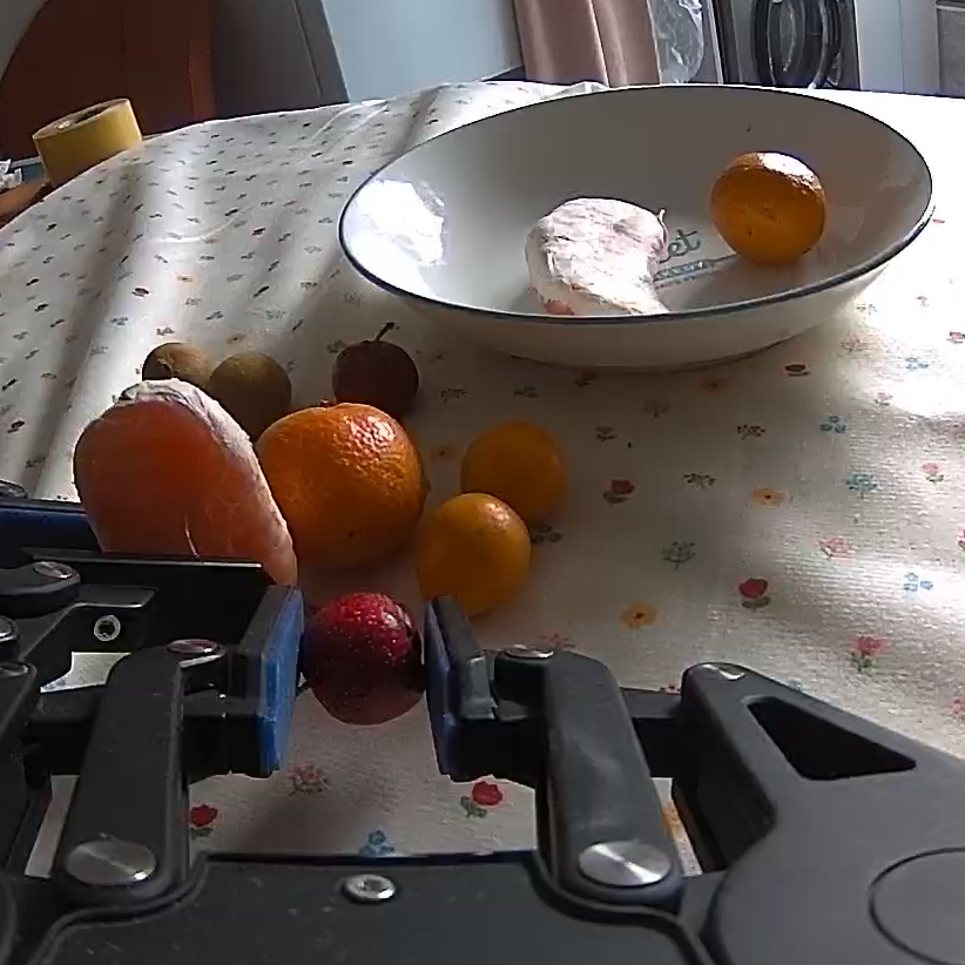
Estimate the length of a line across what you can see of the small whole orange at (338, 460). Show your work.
True span ≈ 4.0 cm
Opposite edges: (316, 406), (381, 561)
Span in pixels = sqrt((381 - 316)^2 + (561 - 406)^2) = 168 px
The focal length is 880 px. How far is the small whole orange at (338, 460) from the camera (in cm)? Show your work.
Depth = focal length * true span / span in pixels = 880 * 4.0 / 168 = 21.0 cm
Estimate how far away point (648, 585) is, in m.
0.185
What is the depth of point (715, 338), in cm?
21.2
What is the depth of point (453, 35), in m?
1.161
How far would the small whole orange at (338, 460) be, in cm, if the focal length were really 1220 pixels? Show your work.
Depth = focal length * true span / span in pixels = 1220 * 4.0 / 168 = 29.0 cm
